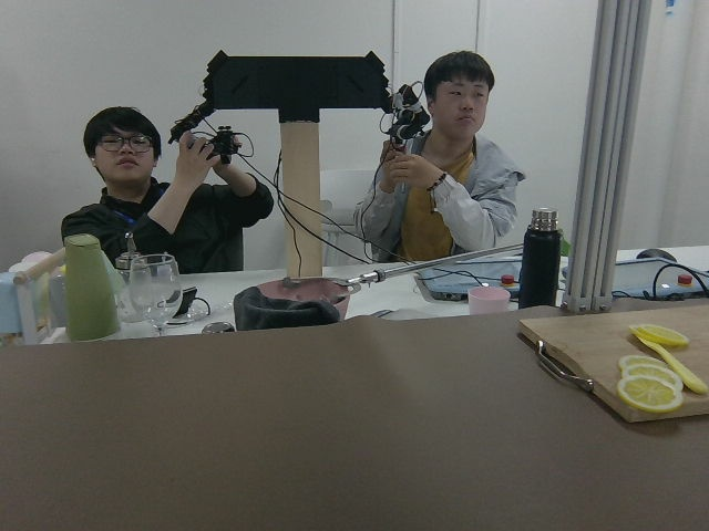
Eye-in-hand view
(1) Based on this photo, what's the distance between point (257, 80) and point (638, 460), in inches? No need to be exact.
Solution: approx 43 in
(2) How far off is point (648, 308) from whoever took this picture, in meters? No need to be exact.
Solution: The depth is 0.78 m.
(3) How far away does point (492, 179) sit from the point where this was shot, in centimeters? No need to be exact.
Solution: I'd say 150 cm.
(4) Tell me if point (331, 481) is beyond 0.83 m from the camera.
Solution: nope
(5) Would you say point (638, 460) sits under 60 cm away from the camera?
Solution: yep
